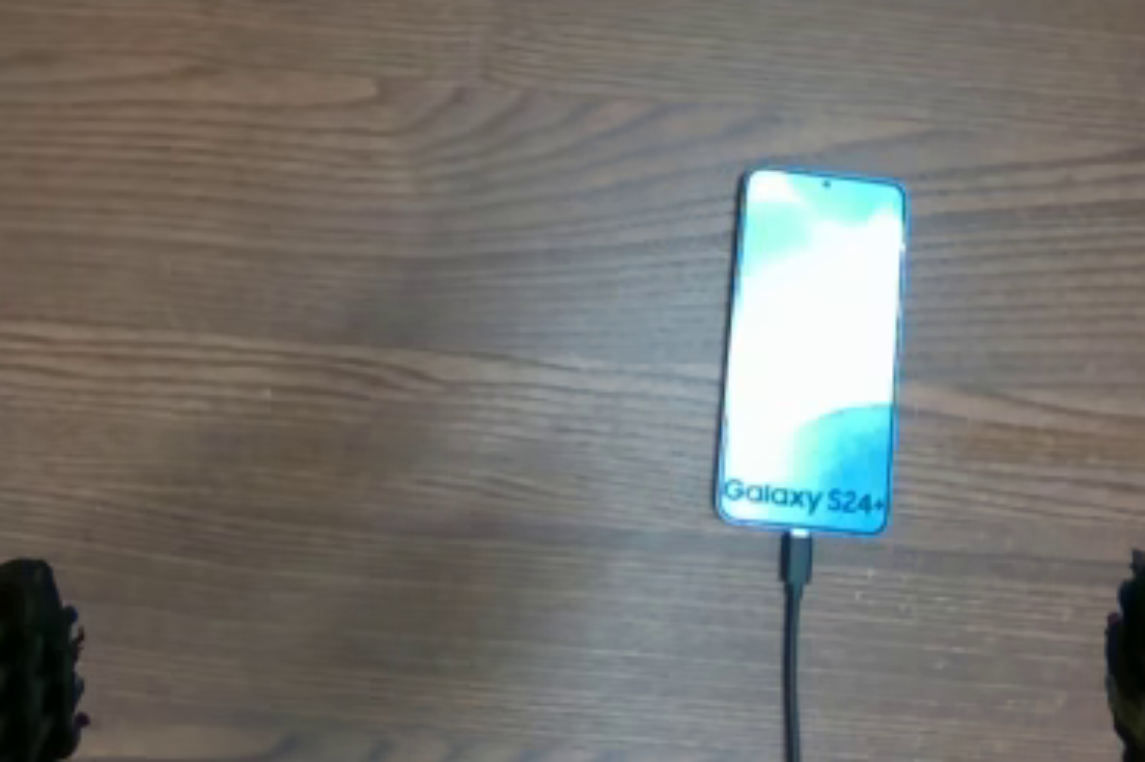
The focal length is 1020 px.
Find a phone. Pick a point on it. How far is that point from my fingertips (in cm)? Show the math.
Where the fingertips would meet: at (561, 624), depth ≈ 9.5 cm
Phone: at (822, 228), depth ≈ 45.3 cm
Ahead = object depth − fingertip depth = 45.3 − 9.5 = 35.8 cm
Right of the fingertips ≈ 11.3 cm
Down from the fingertips ≈ -5.1 cm
Total distance = √(ahead² + right² + down²) = √(35.8² + 11.3² + (-5.1)²) = 37.9 cm
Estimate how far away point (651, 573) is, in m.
0.435
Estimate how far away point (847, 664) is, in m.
0.433
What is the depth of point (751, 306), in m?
0.447
